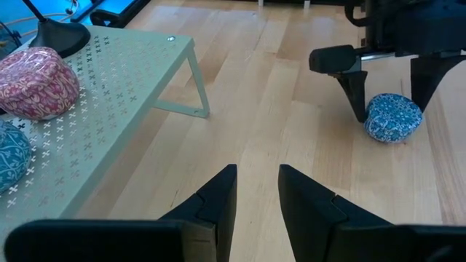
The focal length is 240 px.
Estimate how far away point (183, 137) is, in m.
0.36
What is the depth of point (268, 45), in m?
0.47
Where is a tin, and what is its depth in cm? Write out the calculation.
Location: (393, 117)
Edges: (389, 142), (398, 94)
Size in the image = sqrt((398 - 389)^2 + (142 - 94)^2) = 49 px
Actual size: about 6.7 cm
Distance from the camera = focal length * actual size / size in the image = 240 * 6.7 / 49 = 32.8 cm
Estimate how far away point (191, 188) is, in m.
0.31
